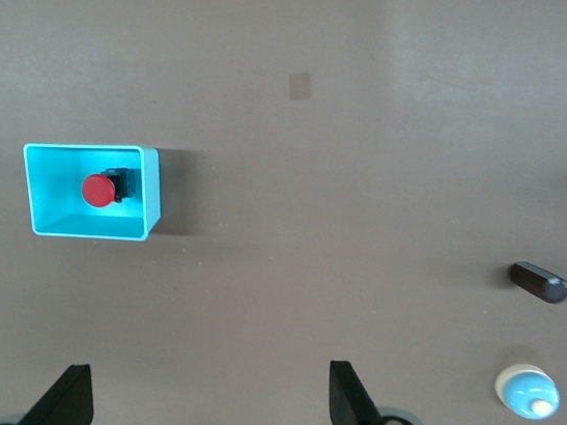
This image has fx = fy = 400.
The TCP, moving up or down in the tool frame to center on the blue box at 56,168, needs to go 10 cm up.
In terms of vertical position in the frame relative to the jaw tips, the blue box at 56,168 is further up.
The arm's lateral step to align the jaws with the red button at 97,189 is 15 cm to the left.
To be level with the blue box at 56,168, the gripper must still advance 35 cm.
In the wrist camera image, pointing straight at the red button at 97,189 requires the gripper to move up.
